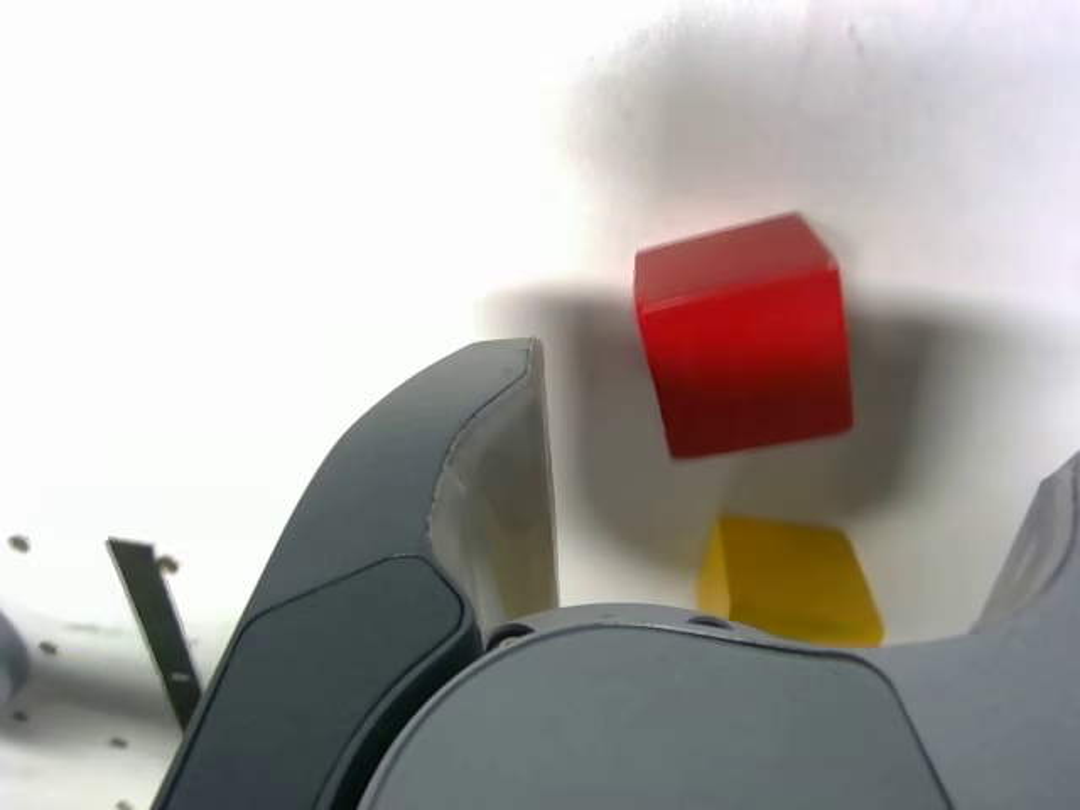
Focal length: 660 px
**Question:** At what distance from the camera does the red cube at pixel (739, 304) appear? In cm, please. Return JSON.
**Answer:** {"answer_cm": 13.5}

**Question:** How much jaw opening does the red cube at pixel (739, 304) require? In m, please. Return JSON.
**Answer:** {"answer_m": 0.040}

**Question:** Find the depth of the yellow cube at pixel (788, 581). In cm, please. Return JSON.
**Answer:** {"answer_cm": 18.4}

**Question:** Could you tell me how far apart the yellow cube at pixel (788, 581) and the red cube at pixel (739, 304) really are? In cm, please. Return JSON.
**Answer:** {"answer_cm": 9.0}

